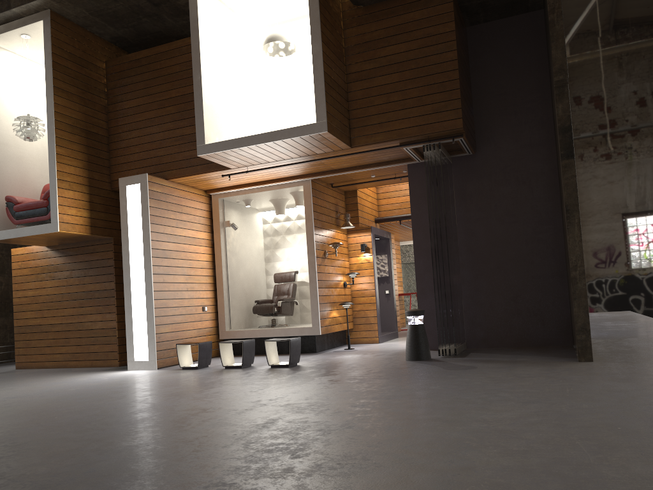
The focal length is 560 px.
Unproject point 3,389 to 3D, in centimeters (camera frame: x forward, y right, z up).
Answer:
(746, -426, -153)

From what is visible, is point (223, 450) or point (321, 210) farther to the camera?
point (321, 210)

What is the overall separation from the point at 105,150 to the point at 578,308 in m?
7.88

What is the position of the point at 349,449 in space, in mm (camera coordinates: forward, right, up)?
(3290, 136, -1026)

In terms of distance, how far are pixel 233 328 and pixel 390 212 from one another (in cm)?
438

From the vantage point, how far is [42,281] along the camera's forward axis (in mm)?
10392

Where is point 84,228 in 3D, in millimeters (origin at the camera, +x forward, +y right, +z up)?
(9175, -3931, 723)

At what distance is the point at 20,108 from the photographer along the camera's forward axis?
32.6 feet

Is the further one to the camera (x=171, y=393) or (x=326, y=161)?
(x=326, y=161)

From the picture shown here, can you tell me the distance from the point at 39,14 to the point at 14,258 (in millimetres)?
4364

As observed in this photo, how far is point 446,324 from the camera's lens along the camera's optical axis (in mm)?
7964

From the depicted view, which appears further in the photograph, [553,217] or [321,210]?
[321,210]

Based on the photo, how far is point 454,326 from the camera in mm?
7792

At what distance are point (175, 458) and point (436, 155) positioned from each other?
5948 mm

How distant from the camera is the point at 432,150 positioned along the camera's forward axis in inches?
315

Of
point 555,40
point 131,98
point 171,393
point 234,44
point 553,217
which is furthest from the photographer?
point 131,98

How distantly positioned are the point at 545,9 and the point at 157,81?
6.09m

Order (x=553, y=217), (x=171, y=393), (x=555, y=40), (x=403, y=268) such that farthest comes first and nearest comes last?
1. (x=403, y=268)
2. (x=553, y=217)
3. (x=555, y=40)
4. (x=171, y=393)

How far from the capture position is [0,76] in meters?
9.64

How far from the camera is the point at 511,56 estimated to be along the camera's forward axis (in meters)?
8.70

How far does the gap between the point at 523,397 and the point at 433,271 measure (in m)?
3.53

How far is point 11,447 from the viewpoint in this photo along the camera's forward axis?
393 centimetres

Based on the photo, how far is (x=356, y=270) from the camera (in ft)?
36.9
